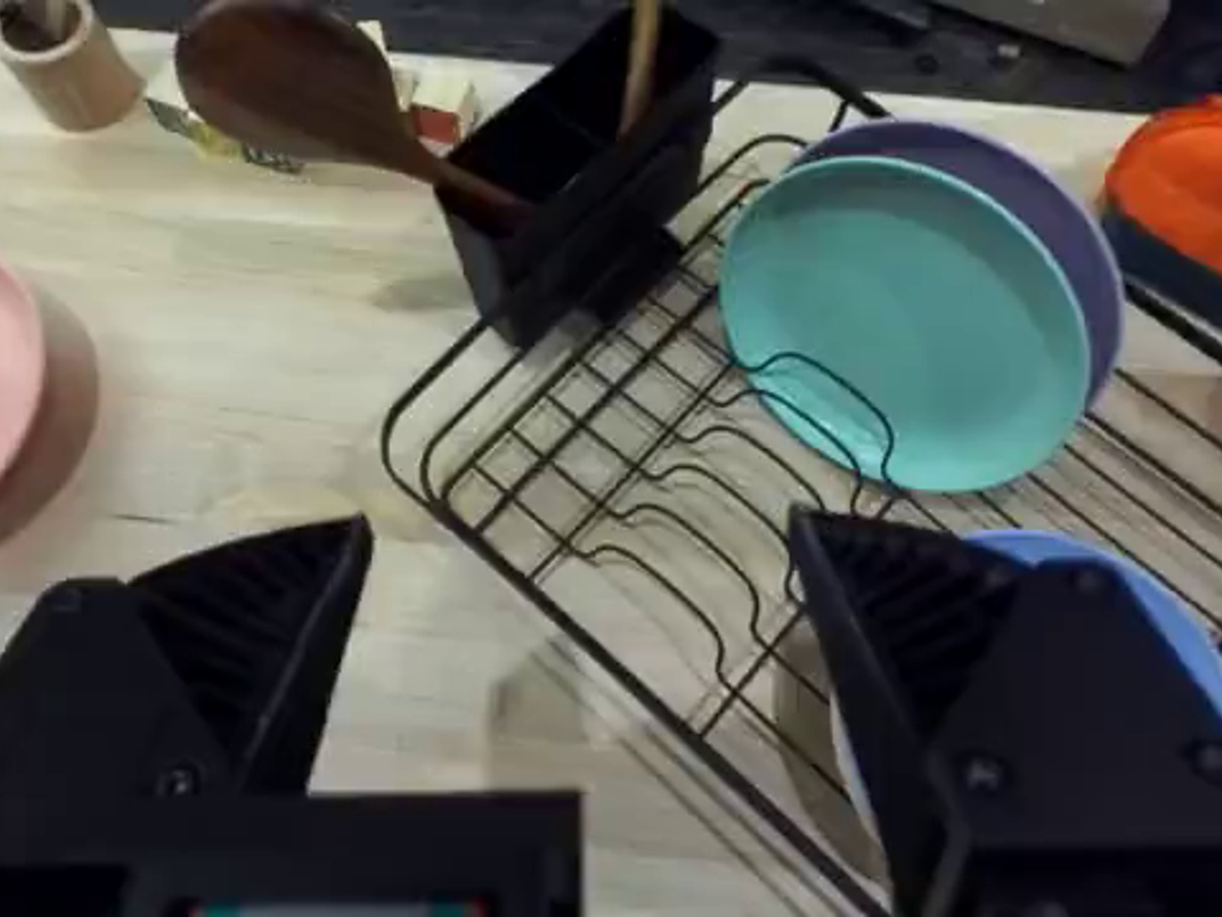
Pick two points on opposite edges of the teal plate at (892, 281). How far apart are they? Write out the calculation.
True size ≈ 17.2 cm
Edge pixels: (748, 208), (1060, 441)
Size in pixels = √((1060 − 748)² + (441 − 208)²) = 389 px
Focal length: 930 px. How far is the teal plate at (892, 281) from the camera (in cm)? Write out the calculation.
Depth = focal length × true size ÷ size in pixels = 930 × 17.2 ÷ 389 = 41.1 cm
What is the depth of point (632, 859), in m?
0.429
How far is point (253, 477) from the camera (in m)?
0.492
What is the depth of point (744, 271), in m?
0.469
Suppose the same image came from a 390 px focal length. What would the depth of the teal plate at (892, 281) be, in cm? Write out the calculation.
Depth = focal length × true size ÷ size in pixels = 390 × 17.2 ÷ 389 = 17.2 cm
